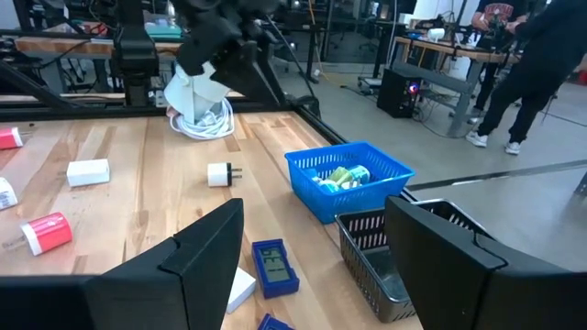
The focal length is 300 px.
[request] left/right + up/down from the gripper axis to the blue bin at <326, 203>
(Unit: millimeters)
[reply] Shift 31 mm to the right and 116 mm down.
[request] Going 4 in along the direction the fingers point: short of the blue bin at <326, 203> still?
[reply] yes
